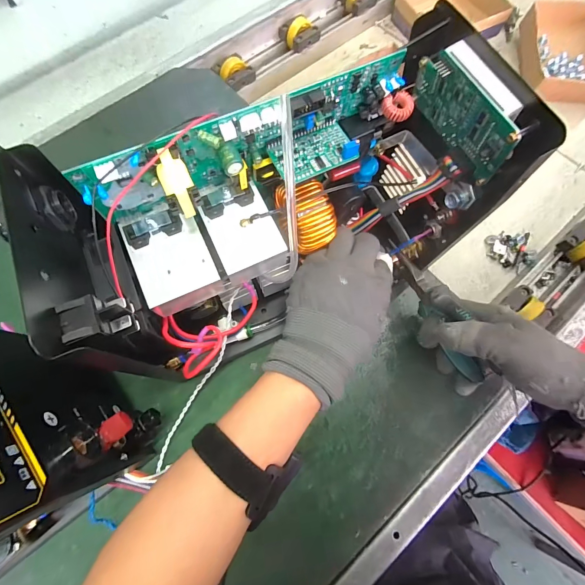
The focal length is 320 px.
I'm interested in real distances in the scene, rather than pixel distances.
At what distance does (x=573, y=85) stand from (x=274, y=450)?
0.754m

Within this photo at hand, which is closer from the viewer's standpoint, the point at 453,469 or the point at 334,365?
the point at 334,365

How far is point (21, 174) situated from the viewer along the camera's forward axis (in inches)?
6.82

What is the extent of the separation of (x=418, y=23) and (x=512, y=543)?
132.2 centimetres

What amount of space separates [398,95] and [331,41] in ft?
1.505

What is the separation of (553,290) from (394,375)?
0.914 feet

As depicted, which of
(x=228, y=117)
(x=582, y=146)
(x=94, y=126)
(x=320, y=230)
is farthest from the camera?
(x=582, y=146)

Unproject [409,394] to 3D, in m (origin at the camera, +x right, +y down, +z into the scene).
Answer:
(0.120, 0.106, 0.332)

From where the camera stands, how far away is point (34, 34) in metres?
0.492

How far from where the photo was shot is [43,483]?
0.160 meters

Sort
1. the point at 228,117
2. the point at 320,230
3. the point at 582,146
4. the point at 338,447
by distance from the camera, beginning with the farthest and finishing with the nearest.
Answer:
the point at 582,146, the point at 338,447, the point at 320,230, the point at 228,117

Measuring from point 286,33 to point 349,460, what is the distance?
0.653 meters

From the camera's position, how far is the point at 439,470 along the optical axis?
1.019 feet

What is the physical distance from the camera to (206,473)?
20.9cm

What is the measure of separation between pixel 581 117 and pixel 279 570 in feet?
2.686

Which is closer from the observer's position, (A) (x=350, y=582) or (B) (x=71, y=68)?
(A) (x=350, y=582)

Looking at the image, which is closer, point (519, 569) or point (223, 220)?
point (223, 220)

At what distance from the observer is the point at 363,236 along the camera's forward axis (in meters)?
0.287

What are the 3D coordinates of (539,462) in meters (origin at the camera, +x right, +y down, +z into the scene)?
(0.563, 0.392, 0.748)

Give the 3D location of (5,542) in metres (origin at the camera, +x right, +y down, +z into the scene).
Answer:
(-0.226, 0.197, 0.237)

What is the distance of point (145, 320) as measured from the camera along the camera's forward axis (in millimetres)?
204

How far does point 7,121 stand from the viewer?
0.428m

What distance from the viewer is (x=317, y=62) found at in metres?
0.573
